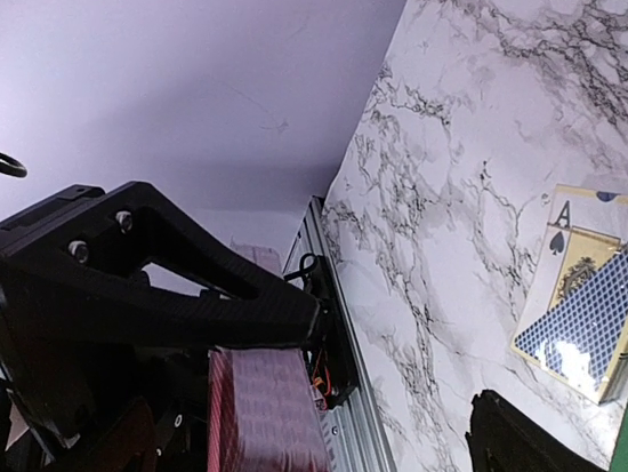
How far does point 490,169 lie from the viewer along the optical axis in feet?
0.82

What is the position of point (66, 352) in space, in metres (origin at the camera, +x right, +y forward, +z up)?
(-0.077, 0.103, -0.037)

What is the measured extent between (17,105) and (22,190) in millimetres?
156

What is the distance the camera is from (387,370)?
0.33m

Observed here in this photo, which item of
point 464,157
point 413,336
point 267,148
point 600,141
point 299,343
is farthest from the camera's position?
point 267,148

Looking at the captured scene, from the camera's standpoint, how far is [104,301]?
3.16 inches

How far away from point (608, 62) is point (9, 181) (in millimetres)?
754

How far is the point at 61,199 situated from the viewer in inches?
4.58

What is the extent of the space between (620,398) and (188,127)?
1.786 feet

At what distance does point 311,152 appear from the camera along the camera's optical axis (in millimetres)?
570

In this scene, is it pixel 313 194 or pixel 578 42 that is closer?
pixel 578 42

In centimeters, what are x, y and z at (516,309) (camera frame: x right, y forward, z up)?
(12.1, 21.1, -4.4)

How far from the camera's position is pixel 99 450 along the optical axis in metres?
0.07

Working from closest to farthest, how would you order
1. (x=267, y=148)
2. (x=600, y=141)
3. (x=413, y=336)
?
(x=600, y=141)
(x=413, y=336)
(x=267, y=148)

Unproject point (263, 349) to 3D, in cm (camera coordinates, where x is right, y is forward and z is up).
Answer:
(-1.2, 9.0, -2.7)

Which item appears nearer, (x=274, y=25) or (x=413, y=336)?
(x=413, y=336)

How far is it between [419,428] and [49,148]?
59.6cm

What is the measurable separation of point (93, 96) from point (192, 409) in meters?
0.47

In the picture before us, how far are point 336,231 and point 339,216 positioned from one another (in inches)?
0.77

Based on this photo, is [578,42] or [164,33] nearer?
[578,42]

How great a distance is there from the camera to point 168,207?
4.75 inches

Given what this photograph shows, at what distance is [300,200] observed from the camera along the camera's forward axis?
0.63 m

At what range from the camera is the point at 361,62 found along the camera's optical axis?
19.02 inches
